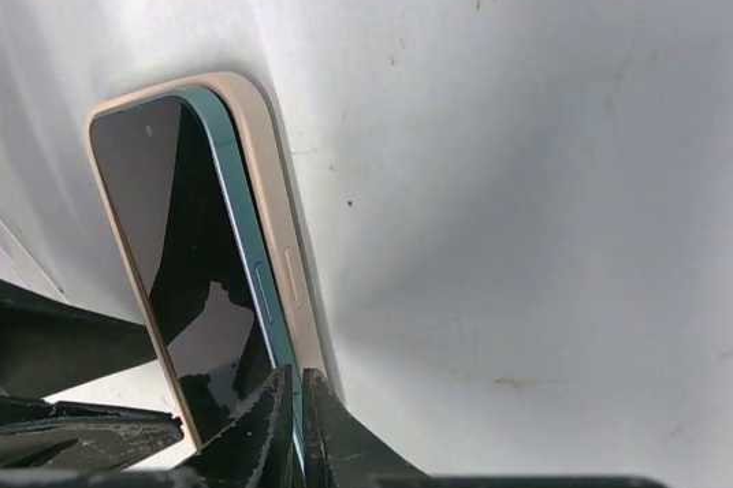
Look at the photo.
- Measure the sideways offset of the beige phone case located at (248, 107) from the jaws.
- left: 1.2 cm
- How far must the jaws travel forward to reach the level of the beige phone case?
(1) 6.5 cm
(2) 13.9 cm
(3) 9.5 cm
(4) 4.4 cm
- 4
